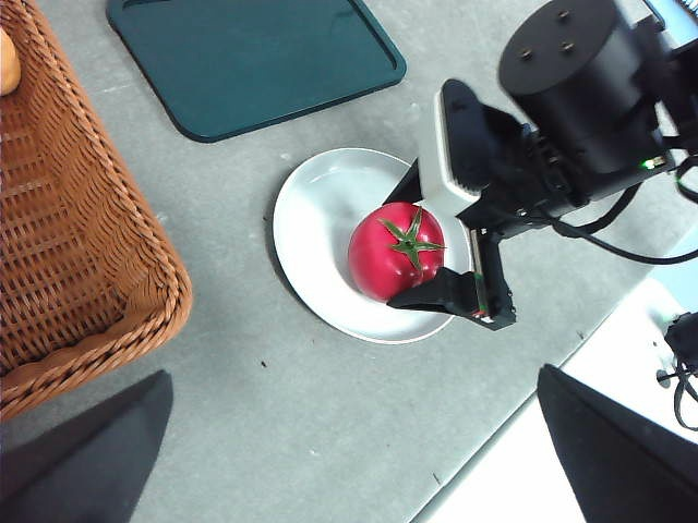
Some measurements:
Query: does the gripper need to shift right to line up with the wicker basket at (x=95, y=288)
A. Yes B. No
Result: B
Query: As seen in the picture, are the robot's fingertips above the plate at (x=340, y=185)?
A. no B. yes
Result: A
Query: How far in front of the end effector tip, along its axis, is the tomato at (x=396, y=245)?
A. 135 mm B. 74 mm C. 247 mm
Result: C
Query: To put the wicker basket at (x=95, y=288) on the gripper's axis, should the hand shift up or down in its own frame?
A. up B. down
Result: B
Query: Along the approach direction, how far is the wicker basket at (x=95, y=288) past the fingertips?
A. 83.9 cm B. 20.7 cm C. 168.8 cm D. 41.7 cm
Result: B
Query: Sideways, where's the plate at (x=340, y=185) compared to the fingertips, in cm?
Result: 1.6 cm to the left
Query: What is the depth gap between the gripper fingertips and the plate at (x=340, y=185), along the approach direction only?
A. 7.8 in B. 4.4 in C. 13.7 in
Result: C
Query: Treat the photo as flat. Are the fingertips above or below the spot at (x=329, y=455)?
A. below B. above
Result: B
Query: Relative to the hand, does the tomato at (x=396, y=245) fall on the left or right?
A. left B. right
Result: B
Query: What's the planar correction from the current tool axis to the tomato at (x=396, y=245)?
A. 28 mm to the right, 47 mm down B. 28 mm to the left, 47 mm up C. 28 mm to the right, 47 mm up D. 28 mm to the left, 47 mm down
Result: A
